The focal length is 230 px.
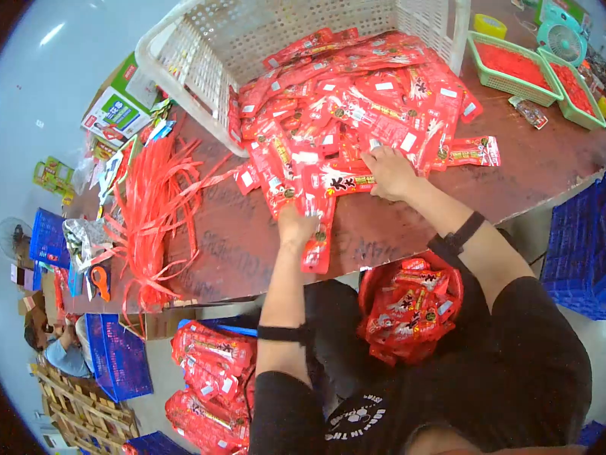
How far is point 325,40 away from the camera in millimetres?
529

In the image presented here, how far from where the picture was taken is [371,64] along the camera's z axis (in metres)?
0.450

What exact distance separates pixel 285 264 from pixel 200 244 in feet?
1.075

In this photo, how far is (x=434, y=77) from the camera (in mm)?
414

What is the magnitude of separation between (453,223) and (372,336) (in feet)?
0.886

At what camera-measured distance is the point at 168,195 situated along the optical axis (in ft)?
2.181

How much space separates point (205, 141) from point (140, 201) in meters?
0.311

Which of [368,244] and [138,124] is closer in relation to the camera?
[368,244]

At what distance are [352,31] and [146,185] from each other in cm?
84.5

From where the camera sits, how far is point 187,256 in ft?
1.889

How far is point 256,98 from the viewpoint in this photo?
1.797ft

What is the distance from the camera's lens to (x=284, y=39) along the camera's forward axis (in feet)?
1.720

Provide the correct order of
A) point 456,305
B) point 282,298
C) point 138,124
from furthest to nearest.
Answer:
point 138,124, point 456,305, point 282,298

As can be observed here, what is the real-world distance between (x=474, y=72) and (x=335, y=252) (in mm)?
678

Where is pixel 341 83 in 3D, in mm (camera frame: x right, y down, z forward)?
(89, -347, 479)

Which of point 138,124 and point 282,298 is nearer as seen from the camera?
point 282,298

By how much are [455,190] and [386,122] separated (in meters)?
0.209

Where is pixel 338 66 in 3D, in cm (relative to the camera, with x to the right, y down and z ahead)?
(8.2, -39.6, 47.1)

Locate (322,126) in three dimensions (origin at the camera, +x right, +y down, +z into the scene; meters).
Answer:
(0.042, -0.227, 0.486)

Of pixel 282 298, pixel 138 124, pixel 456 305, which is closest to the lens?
pixel 282 298

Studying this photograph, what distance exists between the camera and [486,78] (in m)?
0.378

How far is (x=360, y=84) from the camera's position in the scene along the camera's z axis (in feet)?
1.545
